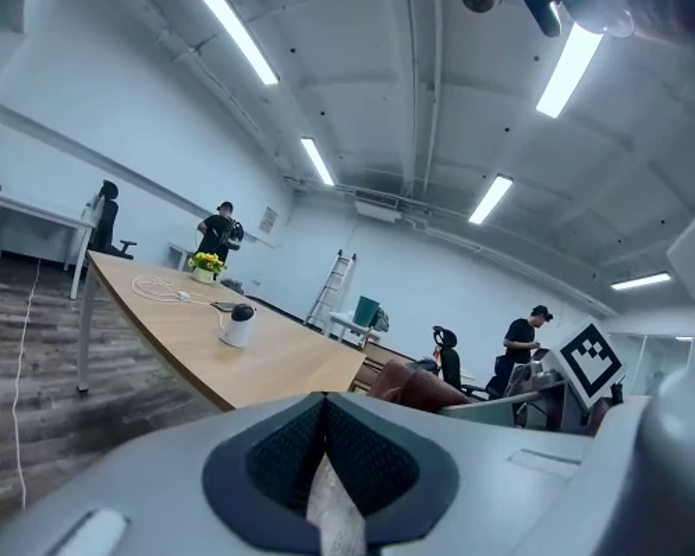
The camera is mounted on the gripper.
From the viewpoint of this photo, the spot at <488, 308> is 3.83 m away.
Between the spot at <305, 229> and the spot at <183, 216>, the object deeper in the scene is the spot at <305, 229>.
Relative to the camera, the spot at <255, 332> sits at a depth of 0.66 m.
Along the camera's viewing axis, the spot at <475, 322> is 3.82 m out.
The distance from the camera to the spot at <148, 411> is 0.71 m.
From the look of it, the spot at <198, 395> is 0.29 m from the camera.
The straight-line distance between the spot at <198, 395> and the spot at <183, 216> is 3.45 m.
